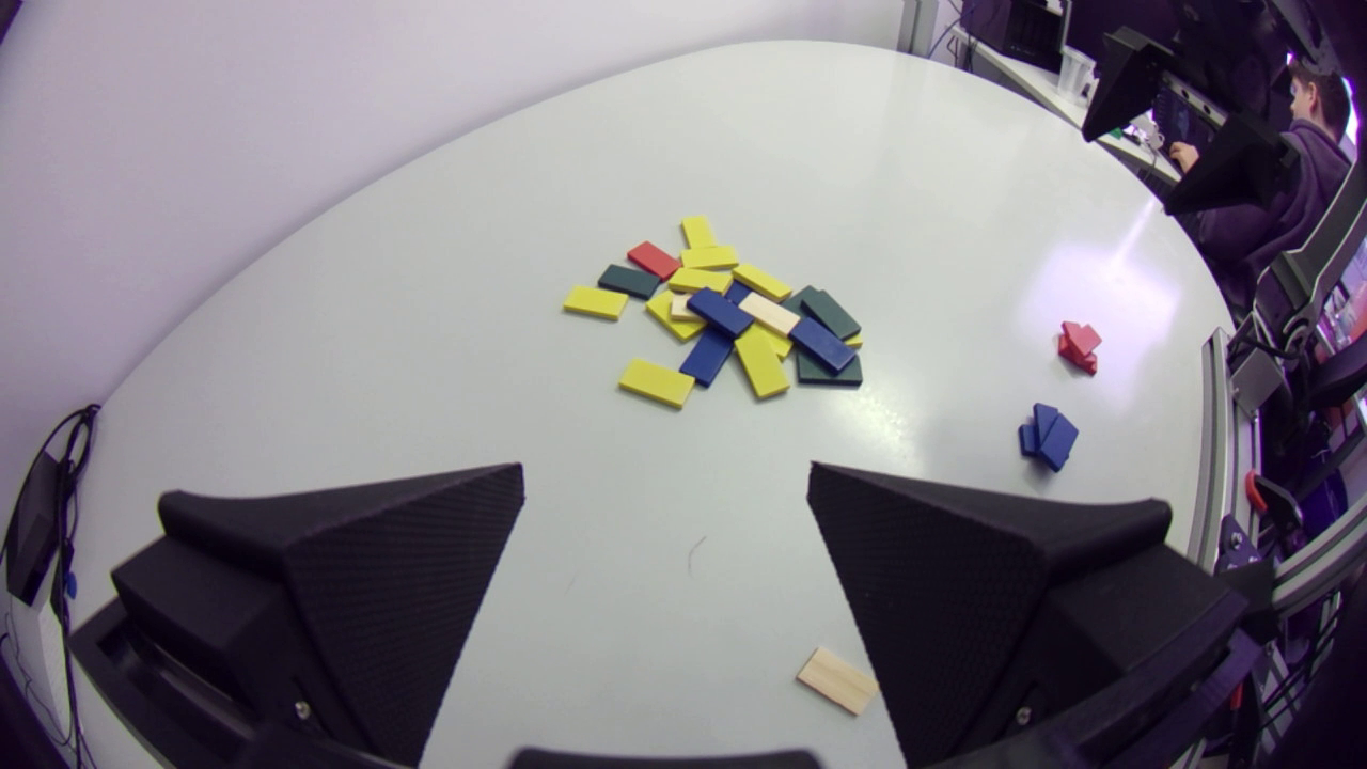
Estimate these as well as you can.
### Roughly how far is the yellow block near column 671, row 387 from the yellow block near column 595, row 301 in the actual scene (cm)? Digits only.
9.1

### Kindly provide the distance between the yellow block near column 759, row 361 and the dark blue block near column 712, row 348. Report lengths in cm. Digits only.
3.1

